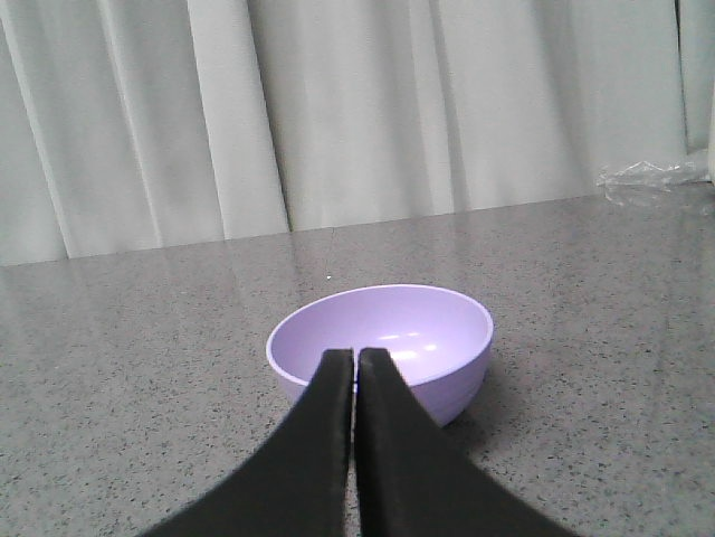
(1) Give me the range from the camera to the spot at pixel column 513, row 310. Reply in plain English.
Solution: Depth: 46.3 centimeters.
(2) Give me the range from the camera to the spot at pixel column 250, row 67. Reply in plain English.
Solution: Depth: 72.1 centimeters.
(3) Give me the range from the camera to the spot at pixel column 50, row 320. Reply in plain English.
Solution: Depth: 58.2 centimeters.
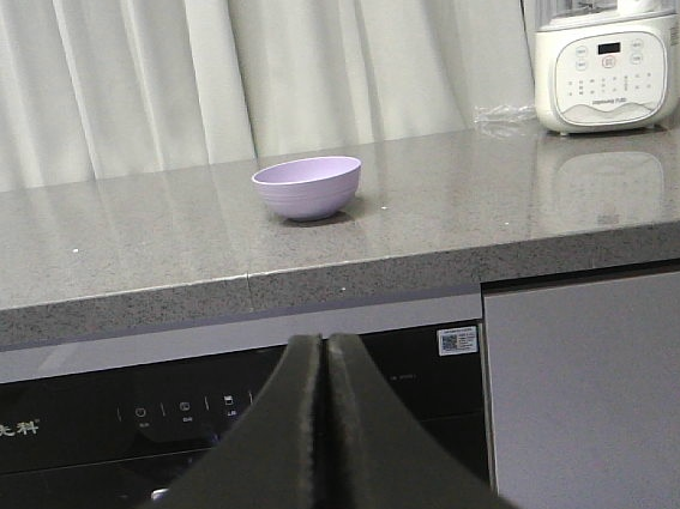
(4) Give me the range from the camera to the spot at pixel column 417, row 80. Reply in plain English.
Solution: Depth: 114.0 centimeters.
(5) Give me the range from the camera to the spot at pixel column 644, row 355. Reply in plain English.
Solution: Depth: 62.8 centimeters.
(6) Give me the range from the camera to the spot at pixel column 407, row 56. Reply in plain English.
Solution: Depth: 112.7 centimeters.
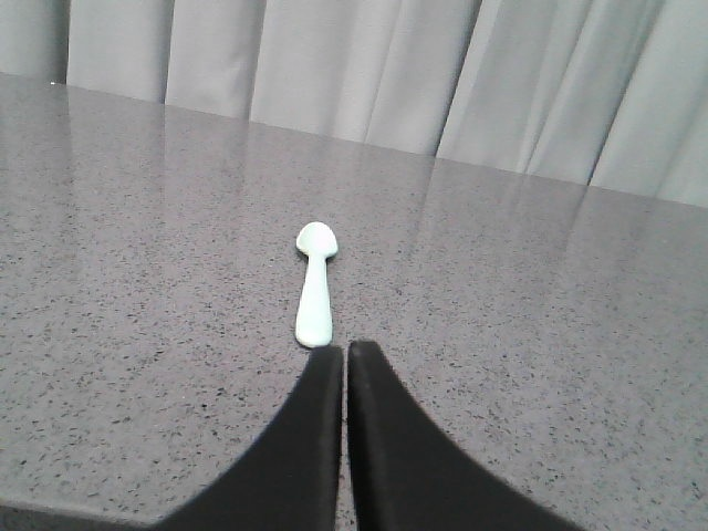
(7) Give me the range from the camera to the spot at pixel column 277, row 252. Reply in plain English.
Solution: Depth: 41.8 centimeters.
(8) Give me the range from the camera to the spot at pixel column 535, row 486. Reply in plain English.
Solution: Depth: 25.2 centimeters.
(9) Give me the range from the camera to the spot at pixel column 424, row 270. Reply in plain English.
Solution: Depth: 43.7 centimeters.
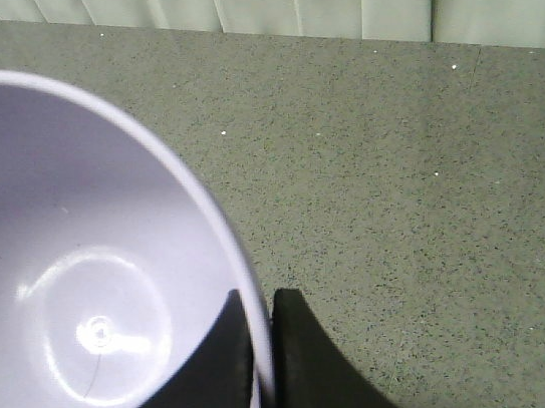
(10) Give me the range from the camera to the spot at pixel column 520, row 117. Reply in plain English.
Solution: Depth: 57.3 centimeters.
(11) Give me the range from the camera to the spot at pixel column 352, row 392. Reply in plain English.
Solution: Depth: 7.6 centimeters.
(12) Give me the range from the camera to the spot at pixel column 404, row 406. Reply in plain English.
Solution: Depth: 38.9 centimeters.
